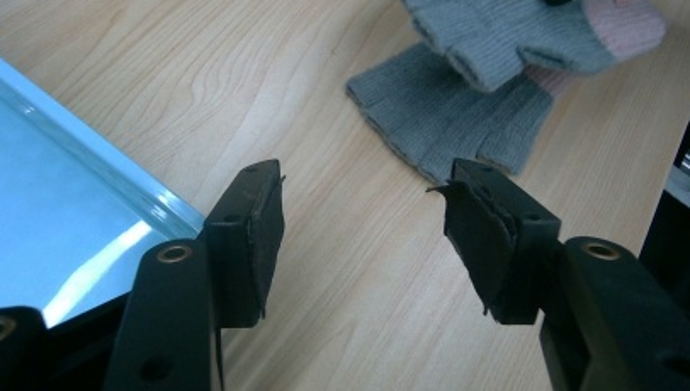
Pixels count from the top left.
depth to the spot at pixel x=67, y=164: 19 centimeters
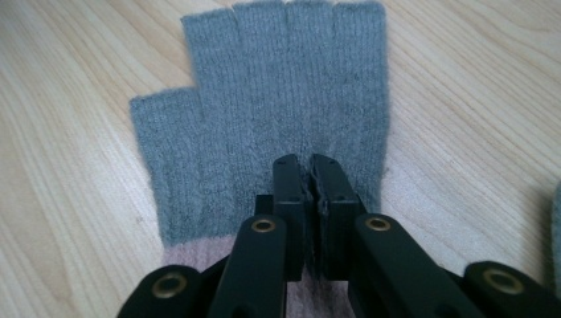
depth to the spot at pixel x=53, y=188: 12 centimeters
